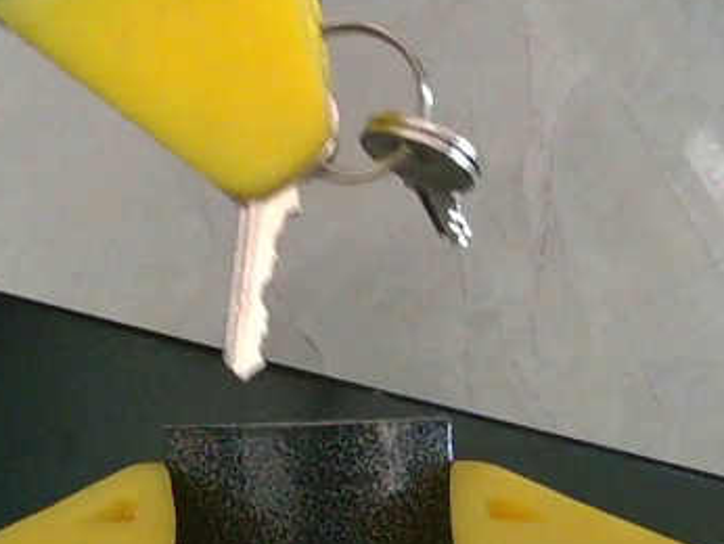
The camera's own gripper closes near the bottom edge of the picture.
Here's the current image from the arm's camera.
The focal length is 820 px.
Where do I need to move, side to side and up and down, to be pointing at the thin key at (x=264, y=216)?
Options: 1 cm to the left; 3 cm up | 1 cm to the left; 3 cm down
1 cm to the left; 3 cm up
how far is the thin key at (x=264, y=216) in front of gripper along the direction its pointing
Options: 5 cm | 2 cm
2 cm
